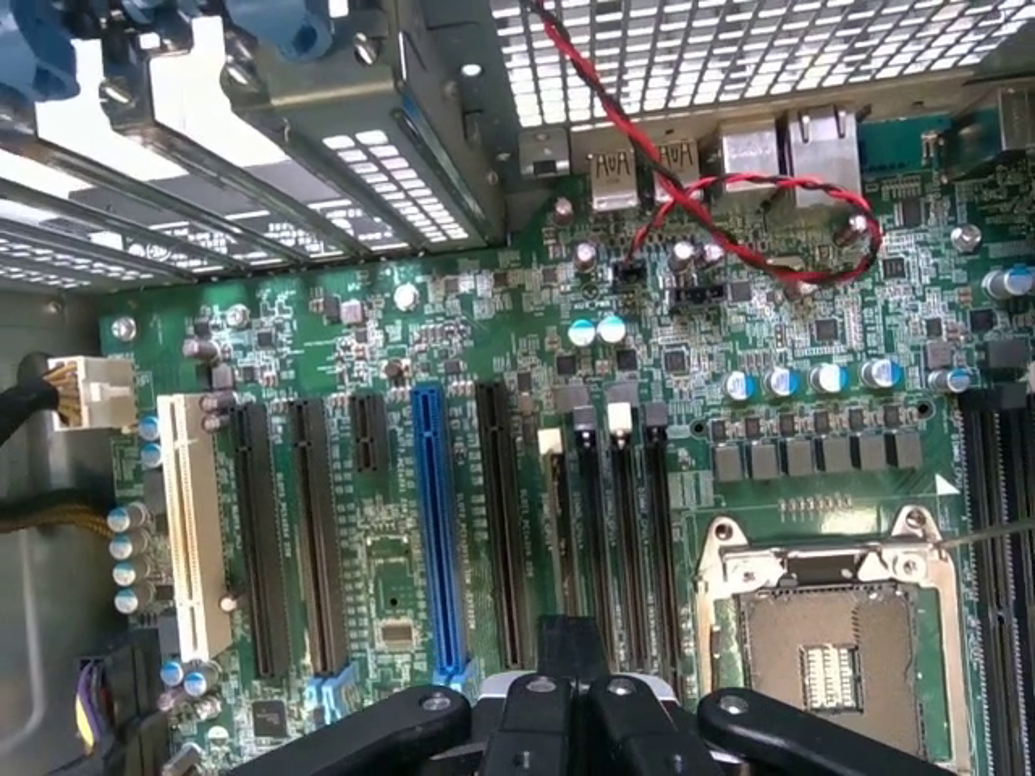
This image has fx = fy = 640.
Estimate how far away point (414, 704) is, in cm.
9.9
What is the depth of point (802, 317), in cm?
19.4
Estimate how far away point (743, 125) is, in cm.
16.6
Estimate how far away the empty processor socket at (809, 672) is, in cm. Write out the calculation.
True span ≈ 4.9 cm
Edges: (747, 676), (914, 668)
Span in the image = sqrt((914 - 747)^2 + (676 - 668)^2) = 167 px
Depth = focal length * true span / span in the image = 640 * 4.9 / 167 = 18.8 cm
